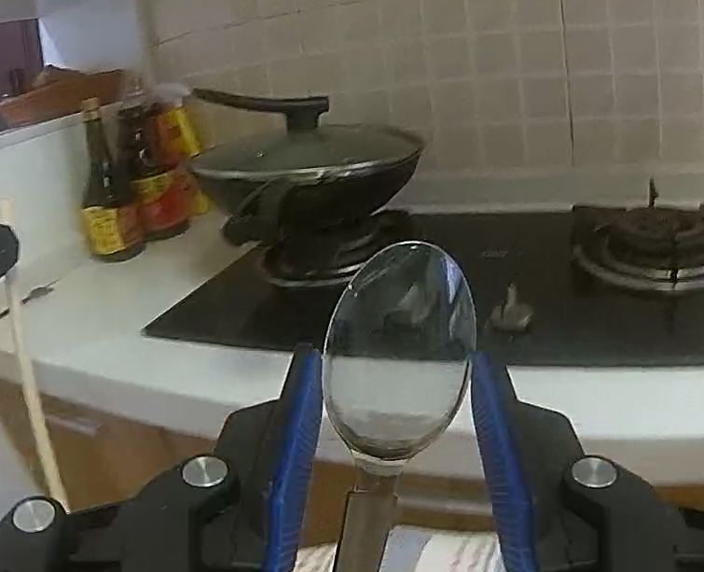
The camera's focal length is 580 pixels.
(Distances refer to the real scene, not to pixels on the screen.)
Q1. Quick check: how far is the point at [278, 436] from the point at [291, 462]?
A1. I'd say 0.6 cm.

Q2. At which pixel can you see a black gas hob, and how far away, in centimeters?
A2. [496, 312], 54.5 cm

Q3. Locate the lidded wok and estimate the distance from the camera (centimeters).
A3. [309, 170], 59.8 cm

Q4. Can you see the metal spoon?
A4. yes

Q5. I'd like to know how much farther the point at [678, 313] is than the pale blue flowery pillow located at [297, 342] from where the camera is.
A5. No pale blue flowery pillow in view, so I can't say.

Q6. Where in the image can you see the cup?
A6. I don't see any cup in this image.

